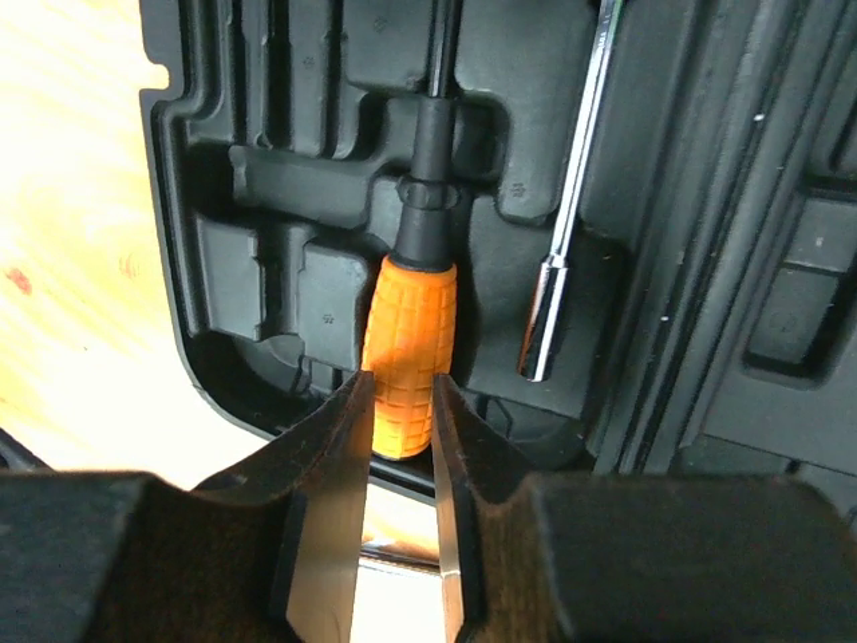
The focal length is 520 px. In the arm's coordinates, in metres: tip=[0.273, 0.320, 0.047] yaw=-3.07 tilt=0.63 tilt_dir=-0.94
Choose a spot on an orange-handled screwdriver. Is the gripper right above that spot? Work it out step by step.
Orange-handled screwdriver: pixel (411, 314)
Where the gripper would land: (402, 386)
Gap right in the image ≈ 0.003 m
Gap up in the image ≈ 0.023 m
Image right, in the arm's axes = (cos(yaw), sin(yaw)) = (cos(-3.07), sin(-3.07)) = (-0.997, -0.072)
Image up, in the arm's axes = (-sin(yaw), cos(yaw)) = (0.072, -0.997)
Move = gap right * image right + gap up * image up = 0.003 * (-0.997, -0.072) + 0.023 * (0.072, -0.997) = (-0.001, -0.023) m
New position = tip + move = (0.273, 0.320) + (-0.001, -0.023) = (0.272, 0.297) m
Length of the move = sqrt((-0.001)^2 + (-0.023)^2) = 0.023 m
Lined up (within 0.02 m)? 0.023 >= 0.02, so no
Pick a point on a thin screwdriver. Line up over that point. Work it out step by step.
Thin screwdriver: pixel (540, 335)
Where the gripper would land: (402, 386)
Gap right in the image ≈ 0.036 m
Gap up in the image ≈ 0.018 m
Image right, in the arm's axes = (cos(yaw), sin(yaw)) = (cos(-3.07), sin(-3.07)) = (-0.997, -0.072)
Image up, in the arm's axes = (-sin(yaw), cos(yaw)) = (0.072, -0.997)
Move = gap right * image right + gap up * image up = 0.036 * (-0.997, -0.072) + 0.018 * (0.072, -0.997) = (-0.035, -0.021) m
New position = tip + move = (0.273, 0.320) + (-0.035, -0.021) = (0.238, 0.299) m
Length of the move = sqrt((-0.035)^2 + (-0.021)^2) = 0.041 m
Lined up before the move (within 0.02 m)? 0.041 >= 0.02, so no
